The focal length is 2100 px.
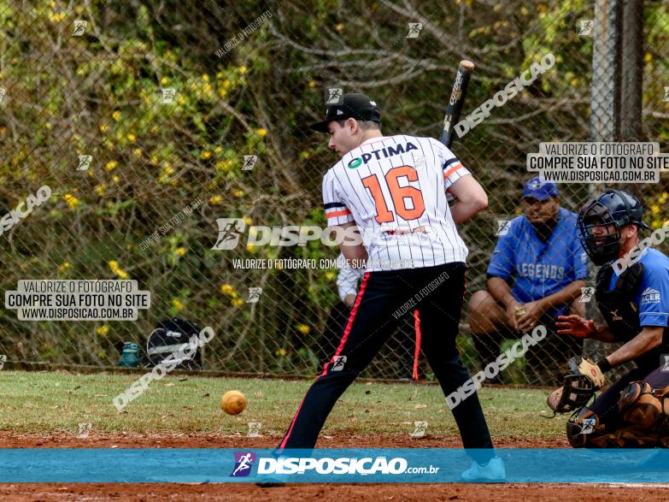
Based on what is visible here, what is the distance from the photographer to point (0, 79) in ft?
62.8

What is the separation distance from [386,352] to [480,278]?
133 centimetres

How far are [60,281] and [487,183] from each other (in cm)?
375

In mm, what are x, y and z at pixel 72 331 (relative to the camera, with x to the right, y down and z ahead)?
(-2314, 708, 18531)

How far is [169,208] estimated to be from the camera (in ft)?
59.2

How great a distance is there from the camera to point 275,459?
348 inches

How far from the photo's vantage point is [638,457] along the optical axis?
10.7 meters

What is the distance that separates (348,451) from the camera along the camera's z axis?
416 inches

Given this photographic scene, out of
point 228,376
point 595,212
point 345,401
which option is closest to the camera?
point 595,212

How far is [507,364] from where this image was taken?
54.5 ft

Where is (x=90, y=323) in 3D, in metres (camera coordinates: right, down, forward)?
(-2.14, 0.64, 18.48)

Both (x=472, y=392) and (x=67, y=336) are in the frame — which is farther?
(x=67, y=336)

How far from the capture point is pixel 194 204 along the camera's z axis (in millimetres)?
17594

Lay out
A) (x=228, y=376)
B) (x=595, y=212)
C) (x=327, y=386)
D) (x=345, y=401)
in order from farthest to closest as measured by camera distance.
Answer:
(x=228, y=376), (x=345, y=401), (x=595, y=212), (x=327, y=386)

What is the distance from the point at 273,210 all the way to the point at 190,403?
406 centimetres

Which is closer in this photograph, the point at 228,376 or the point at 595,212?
the point at 595,212

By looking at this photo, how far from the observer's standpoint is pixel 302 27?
755 inches

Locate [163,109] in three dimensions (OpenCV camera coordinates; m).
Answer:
(-1.52, -1.26, 18.70)

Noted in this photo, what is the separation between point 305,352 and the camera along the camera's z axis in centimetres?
1794

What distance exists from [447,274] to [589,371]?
4.46 ft

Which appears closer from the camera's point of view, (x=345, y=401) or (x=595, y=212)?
(x=595, y=212)

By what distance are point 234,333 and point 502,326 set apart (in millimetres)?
3439

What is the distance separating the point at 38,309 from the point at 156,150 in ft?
5.66
